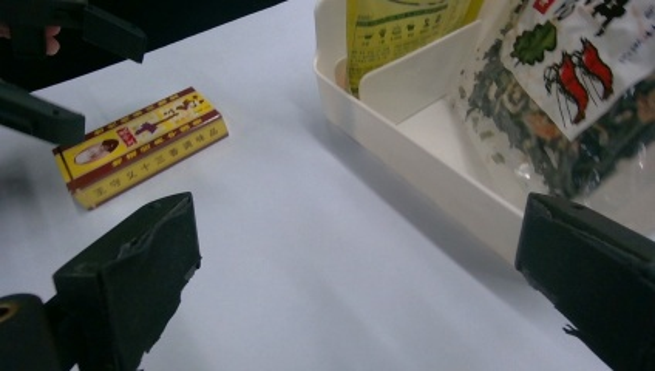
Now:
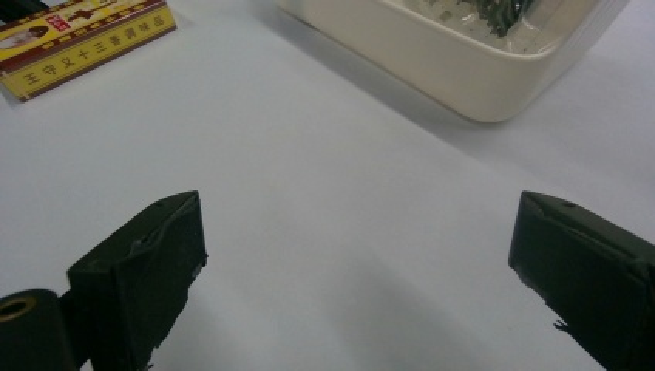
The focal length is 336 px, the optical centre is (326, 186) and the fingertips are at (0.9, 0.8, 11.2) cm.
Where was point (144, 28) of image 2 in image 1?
[200, 139]
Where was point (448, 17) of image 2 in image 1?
[500, 161]
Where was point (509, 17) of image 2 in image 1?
[568, 188]
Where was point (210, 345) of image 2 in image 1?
out of view
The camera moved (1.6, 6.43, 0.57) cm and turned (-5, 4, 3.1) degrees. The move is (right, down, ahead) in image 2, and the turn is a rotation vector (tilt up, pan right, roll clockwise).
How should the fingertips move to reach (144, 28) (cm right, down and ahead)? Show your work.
Same point in image 1: (200, 139)
Lens distortion: small
Corrected for the turn = (200, 139) rotated by (5, -4, -3.1) degrees = (167, 115)
Shift in y = 115 - 28 = 87 px
Pixels from centre = 115 - 186 = -71 px
Depth = (focal length × move down - pixels from centre × move ahead) / shift = (336 × 6.43 - (-71) × 0.57) / 87 = (2160.48 - (-40.47)) / 87 = 2200.95 / 87 = 25.3 cm
Right of the camera = (x - centre x) × depth / focal length = (144 - 326) × 25.3 / 336 = -13.7 cm
Down from the camera = (y - centre y) × depth / focal length = (28 - 186) × 25.3 / 336 = -11.9 cm
Offset = (right, down, depth) - fingertips = (-13.7, -11.9, 25.3) - (0.9, 0.8, 11.2) = (-14.6, -12.7, 14.1) cm
Would the fingertips close on that exact spot? no
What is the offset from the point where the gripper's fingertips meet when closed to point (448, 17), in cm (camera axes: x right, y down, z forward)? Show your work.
Same point in image 1: (500, 161)
Lens distortion: small
Corrected for the turn = (500, 161) rotated by (5, -4, -3.1) degrees = (471, 124)
Shift in y = 124 - 17 = 107 px
Pixels from centre = 124 - 186 = -62 px
Depth = (focal length × move down - pixels from centre × move ahead) / shift = (336 × 6.43 - (-62) × 0.57) / 107 = (2160.48 - (-35.34)) / 107 = 2195.82 / 107 = 20.5 cm
Right of the camera = (x - centre x) × depth / focal length = (448 - 326) × 20.5 / 336 = 7.4 cm
Down from the camera = (y - centre y) × depth / focal length = (17 - 186) × 20.5 / 336 = -10.3 cm
Offset = (right, down, depth) - fingertips = (7.4, -10.3, 20.5) - (0.9, 0.8, 11.2) = (6.5, -11.1, 9.3) cm
Would the fingertips close on that exact spot? no
